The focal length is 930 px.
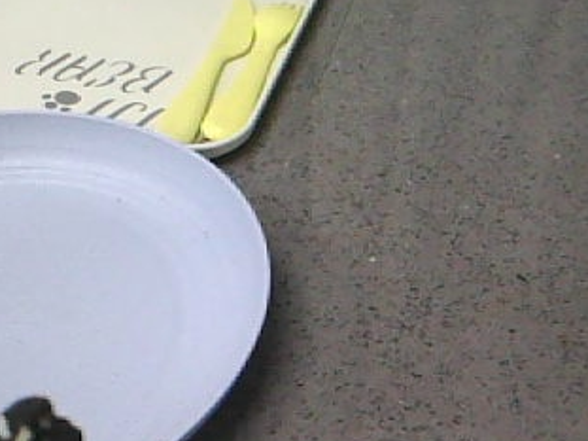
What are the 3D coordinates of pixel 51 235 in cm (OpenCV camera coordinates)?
(-10.8, 0.7, 42.2)

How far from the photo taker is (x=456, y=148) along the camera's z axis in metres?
0.49

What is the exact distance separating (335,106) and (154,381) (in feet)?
0.70

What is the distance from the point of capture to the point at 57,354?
373 mm

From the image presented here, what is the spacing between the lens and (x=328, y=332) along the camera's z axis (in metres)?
0.39

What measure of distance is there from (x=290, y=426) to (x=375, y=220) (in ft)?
0.41

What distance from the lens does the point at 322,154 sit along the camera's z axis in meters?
0.48

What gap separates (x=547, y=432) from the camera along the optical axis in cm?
35.4

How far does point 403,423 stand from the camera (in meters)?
0.35

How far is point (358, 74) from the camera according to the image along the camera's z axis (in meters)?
0.54

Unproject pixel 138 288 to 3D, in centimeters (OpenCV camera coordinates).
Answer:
(-6.6, 2.9, 39.8)

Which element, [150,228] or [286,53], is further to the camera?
[286,53]

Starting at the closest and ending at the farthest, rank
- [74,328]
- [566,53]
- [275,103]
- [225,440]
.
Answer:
[225,440] < [74,328] < [275,103] < [566,53]

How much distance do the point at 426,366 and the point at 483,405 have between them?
28 millimetres

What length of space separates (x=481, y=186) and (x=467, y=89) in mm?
89

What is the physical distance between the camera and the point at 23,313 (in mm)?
388

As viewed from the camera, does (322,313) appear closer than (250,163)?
Yes

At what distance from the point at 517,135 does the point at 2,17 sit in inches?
12.36

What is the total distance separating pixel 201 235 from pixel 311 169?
0.275ft

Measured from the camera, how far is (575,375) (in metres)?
0.38

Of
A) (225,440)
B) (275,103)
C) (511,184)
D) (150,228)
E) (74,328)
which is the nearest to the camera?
(225,440)

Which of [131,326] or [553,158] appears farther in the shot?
[553,158]

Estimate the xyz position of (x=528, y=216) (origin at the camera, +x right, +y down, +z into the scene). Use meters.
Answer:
(0.114, -0.002, 0.449)
